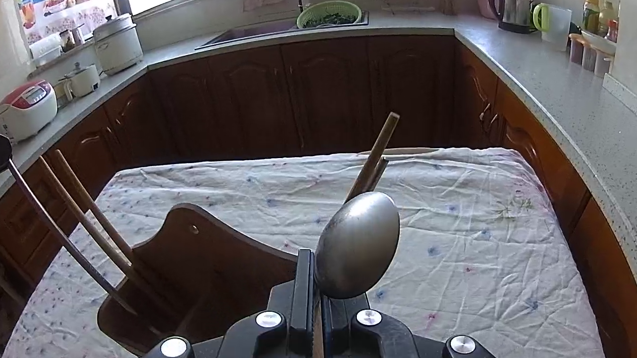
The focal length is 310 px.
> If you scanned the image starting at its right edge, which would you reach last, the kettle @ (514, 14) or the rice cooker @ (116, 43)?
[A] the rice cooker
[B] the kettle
A
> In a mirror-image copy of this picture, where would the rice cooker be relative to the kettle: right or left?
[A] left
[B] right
B
